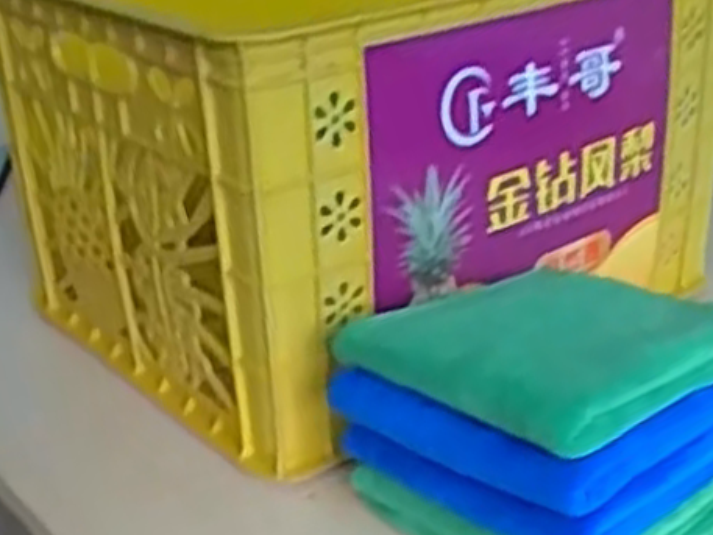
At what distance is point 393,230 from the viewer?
0.701 meters

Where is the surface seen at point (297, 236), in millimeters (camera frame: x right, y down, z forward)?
(-34, -18, 659)

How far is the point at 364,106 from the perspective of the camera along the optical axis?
2.188 feet

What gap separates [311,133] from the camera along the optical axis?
645mm

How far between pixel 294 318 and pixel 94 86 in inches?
9.07

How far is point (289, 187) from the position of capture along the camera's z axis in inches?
25.10

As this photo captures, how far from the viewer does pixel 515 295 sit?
0.670m

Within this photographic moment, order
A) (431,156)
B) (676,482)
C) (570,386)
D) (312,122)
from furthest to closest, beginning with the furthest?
(431,156) > (312,122) > (676,482) > (570,386)

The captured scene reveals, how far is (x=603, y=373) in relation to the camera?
0.532 m

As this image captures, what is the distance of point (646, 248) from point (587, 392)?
0.435 m

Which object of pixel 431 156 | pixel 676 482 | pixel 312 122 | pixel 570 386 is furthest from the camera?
pixel 431 156

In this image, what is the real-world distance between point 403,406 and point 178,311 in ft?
0.746

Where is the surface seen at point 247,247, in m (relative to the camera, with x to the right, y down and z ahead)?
(-0.065, -0.012, 0.671)

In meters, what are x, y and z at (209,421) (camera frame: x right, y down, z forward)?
(-0.100, 0.106, 0.769)

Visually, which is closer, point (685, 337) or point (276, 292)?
point (685, 337)

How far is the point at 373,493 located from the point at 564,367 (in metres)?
0.161

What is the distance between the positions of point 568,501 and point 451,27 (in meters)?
0.321

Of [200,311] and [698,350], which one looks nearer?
[698,350]

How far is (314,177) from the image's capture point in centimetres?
65.3

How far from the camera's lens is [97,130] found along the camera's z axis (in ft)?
2.576

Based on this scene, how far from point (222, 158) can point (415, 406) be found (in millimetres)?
183

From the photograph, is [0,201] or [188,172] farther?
[0,201]

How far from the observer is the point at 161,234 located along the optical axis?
73.4 centimetres
